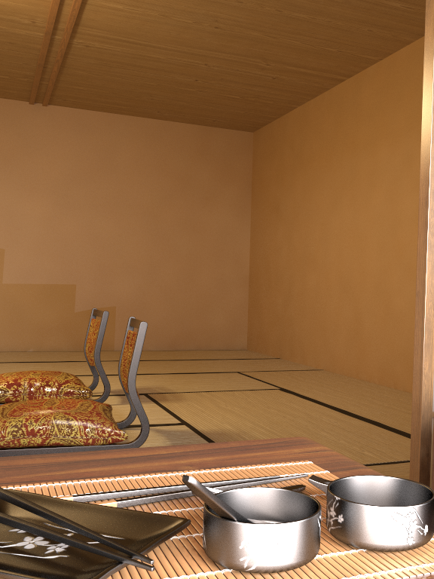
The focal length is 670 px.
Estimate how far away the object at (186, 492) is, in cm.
62.1
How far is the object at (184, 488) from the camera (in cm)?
62.3
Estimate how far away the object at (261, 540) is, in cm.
47.8
